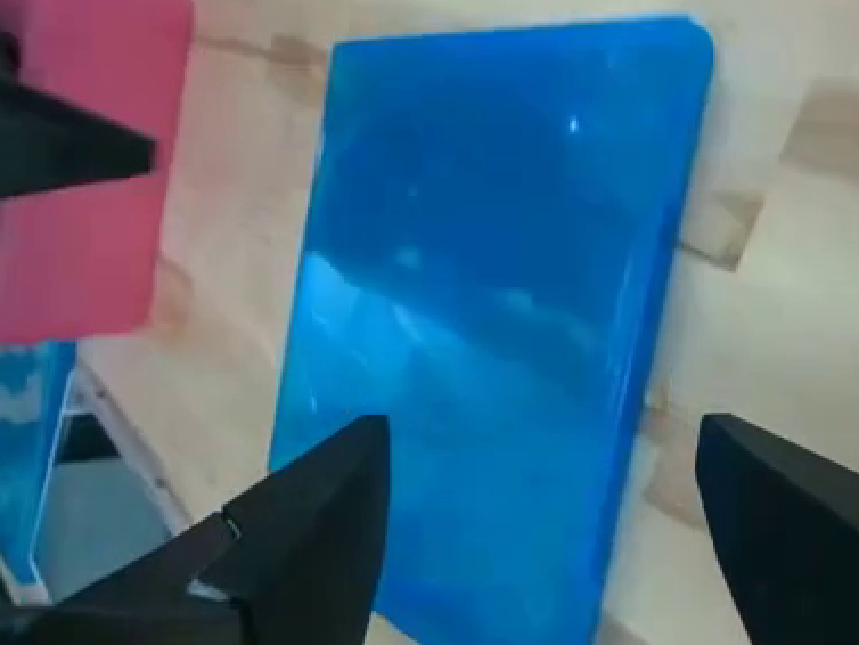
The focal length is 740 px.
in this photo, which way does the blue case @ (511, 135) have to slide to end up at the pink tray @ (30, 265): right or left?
Left.
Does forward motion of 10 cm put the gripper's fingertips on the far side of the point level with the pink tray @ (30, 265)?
No.
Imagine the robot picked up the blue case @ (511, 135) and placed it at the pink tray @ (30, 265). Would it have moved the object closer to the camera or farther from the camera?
Farther.
